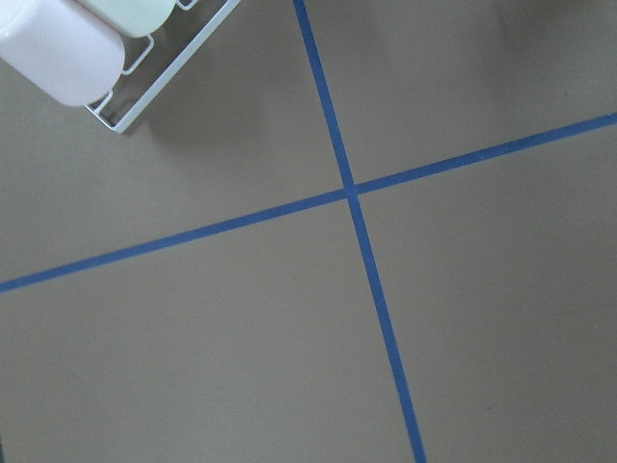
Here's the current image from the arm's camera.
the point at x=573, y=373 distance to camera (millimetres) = 399
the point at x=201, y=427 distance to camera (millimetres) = 388
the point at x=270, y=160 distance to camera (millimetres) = 400
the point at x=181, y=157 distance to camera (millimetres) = 398
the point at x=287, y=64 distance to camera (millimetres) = 405
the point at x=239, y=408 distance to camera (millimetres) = 390
